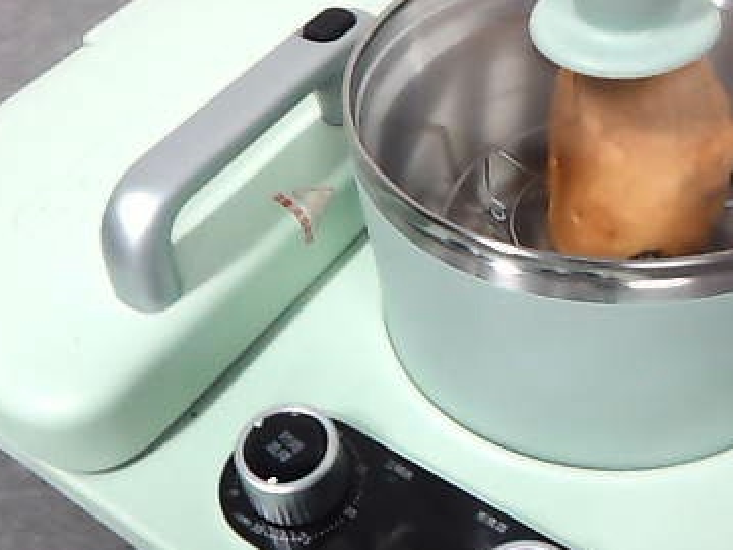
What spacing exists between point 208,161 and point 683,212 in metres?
0.146

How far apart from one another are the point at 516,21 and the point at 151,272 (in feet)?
0.491

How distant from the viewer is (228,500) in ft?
0.939

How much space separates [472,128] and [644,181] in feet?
0.273

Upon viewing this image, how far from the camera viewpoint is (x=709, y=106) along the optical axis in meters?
0.263

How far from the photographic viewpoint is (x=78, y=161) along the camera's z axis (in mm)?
365

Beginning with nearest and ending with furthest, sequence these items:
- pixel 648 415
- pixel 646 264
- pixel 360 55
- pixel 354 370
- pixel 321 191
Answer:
pixel 646 264, pixel 648 415, pixel 360 55, pixel 354 370, pixel 321 191

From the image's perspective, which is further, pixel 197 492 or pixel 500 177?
pixel 500 177

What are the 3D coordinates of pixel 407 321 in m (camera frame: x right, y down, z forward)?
(0.013, 0.015, 0.285)

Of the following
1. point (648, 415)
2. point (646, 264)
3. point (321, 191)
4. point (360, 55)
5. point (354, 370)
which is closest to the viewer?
point (646, 264)

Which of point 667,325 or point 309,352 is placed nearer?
point 667,325

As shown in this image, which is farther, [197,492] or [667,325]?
[197,492]

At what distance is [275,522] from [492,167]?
145 mm

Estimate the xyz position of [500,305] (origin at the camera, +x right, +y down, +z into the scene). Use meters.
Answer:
(0.035, 0.008, 0.238)

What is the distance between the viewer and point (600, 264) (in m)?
0.218

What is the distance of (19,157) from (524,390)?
23.2cm

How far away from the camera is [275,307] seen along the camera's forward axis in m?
0.331

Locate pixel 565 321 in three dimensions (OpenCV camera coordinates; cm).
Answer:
(5.0, 1.2, 23.2)

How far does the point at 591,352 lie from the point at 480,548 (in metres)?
0.071

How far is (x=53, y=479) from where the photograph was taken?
309 mm

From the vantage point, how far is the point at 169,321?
30.1 centimetres

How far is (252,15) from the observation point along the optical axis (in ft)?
1.389

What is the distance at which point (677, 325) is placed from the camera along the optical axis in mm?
227
